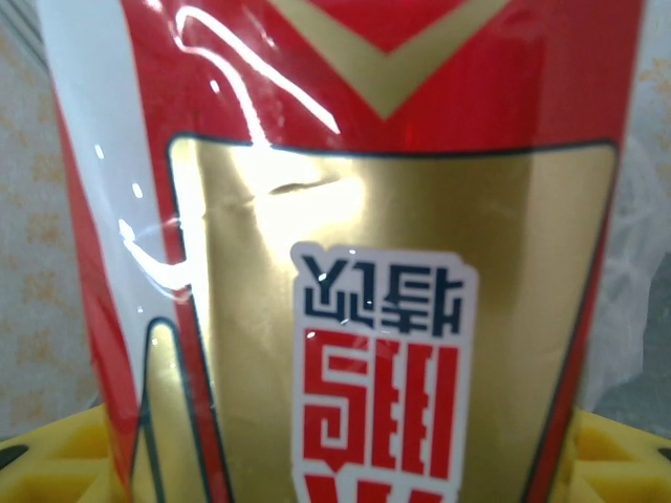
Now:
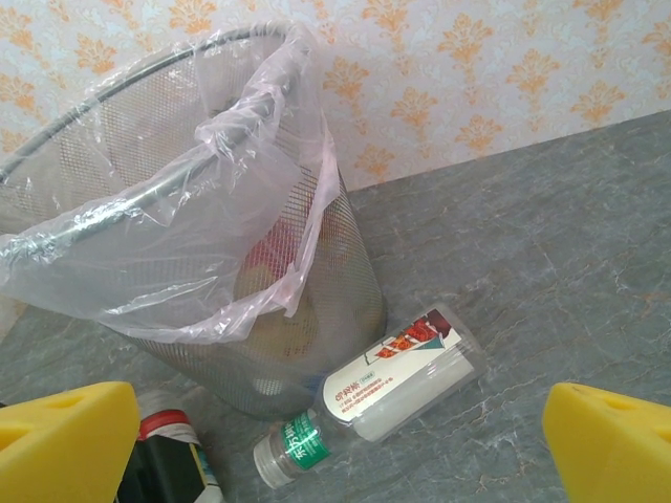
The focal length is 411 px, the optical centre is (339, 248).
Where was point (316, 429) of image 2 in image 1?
out of view
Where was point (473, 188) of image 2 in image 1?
out of view
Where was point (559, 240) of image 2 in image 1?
out of view
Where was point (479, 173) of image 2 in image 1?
out of view
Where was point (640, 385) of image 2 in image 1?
out of view
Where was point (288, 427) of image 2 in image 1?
out of view
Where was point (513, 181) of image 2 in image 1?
out of view
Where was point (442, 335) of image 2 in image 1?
out of view
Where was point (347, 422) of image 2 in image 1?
out of view
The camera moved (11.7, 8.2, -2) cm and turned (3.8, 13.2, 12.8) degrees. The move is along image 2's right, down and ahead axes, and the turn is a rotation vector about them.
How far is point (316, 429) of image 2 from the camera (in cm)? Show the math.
In image 1: out of view, so can't triangulate
Depth by eye ≈ 32.8 cm
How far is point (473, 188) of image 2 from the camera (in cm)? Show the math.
In image 1: out of view, so can't triangulate
Depth by eye ≈ 52.7 cm
